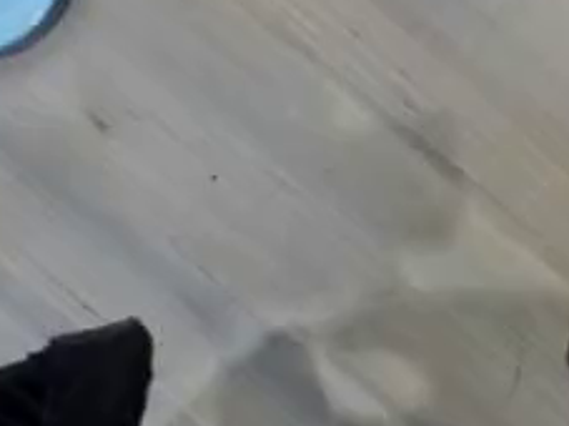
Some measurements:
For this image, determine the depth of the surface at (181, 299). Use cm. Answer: 38 centimeters
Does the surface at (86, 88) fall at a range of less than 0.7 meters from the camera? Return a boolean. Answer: True
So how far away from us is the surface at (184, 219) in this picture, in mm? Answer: 386 millimeters
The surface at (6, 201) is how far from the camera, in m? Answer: 0.39 meters
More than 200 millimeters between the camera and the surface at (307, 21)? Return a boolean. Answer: True
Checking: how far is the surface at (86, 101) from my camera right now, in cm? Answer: 39 centimeters
